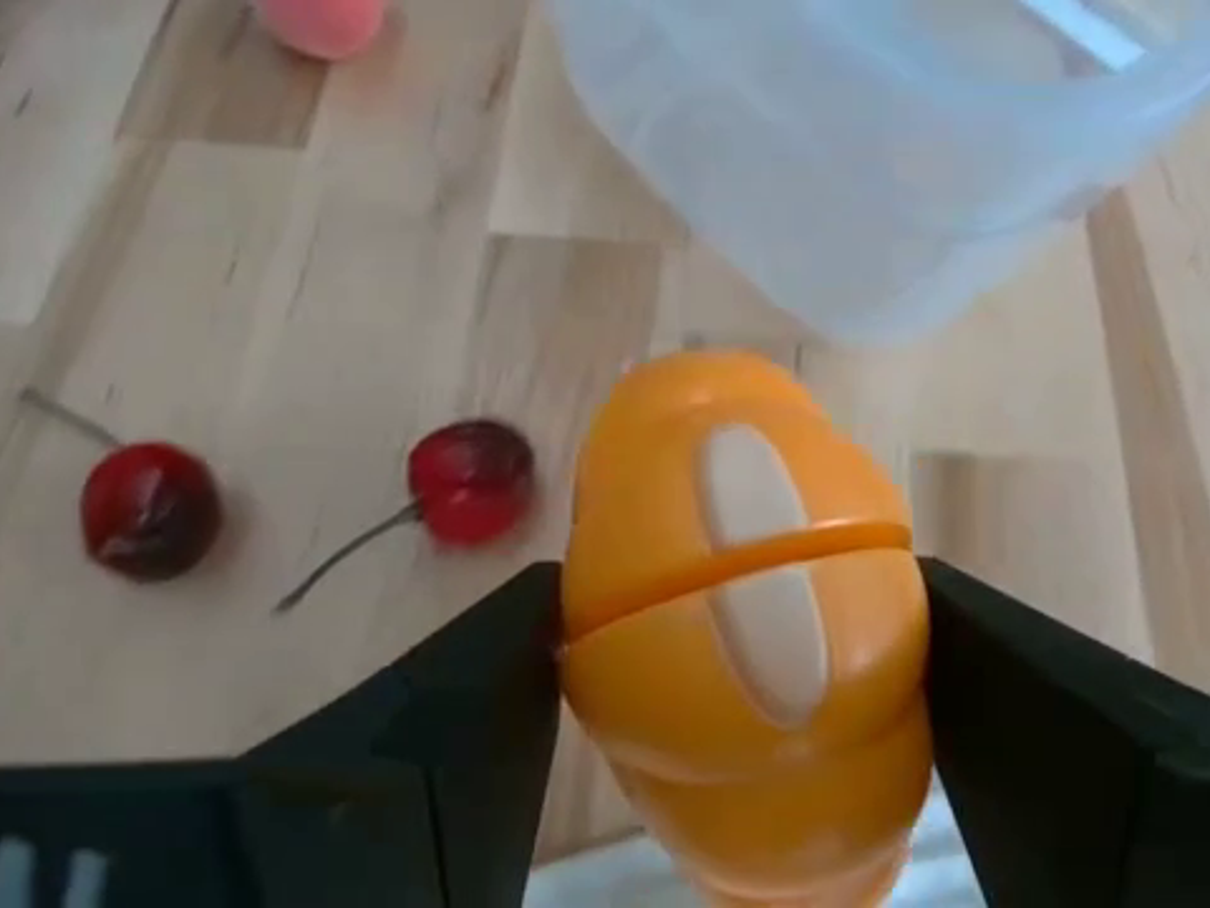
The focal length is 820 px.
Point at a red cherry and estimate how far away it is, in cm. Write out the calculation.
Pixel: (149, 495)
Endpoints: (151, 442), (151, 578)
Span in the image = 578 − 442 = 136 px
Actual span ≈ 2.3 cm
Distance = focal length × actual span / span in the image = 820 × 2.3 / 136 = 13.9 cm
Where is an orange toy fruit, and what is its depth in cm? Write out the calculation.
Pixel: (742, 591)
Endpoints: (565, 630), (926, 630)
Span in the image = 926 − 565 = 361 px
Actual span ≈ 3.9 cm
Distance = focal length × actual span / span in the image = 820 × 3.9 / 361 = 8.9 cm
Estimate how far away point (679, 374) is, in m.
0.102
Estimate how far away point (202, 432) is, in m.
0.158
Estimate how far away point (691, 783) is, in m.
0.084
